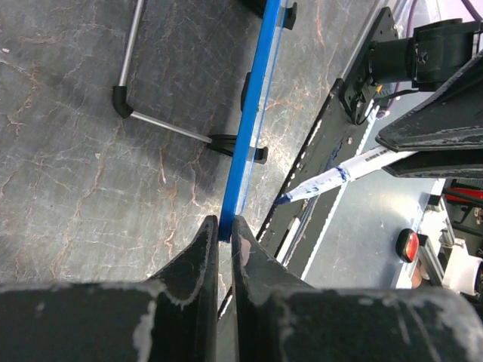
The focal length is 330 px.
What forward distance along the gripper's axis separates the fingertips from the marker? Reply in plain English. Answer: To be level with the marker, the gripper must still advance 19 mm.
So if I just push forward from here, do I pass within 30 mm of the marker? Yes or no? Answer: no
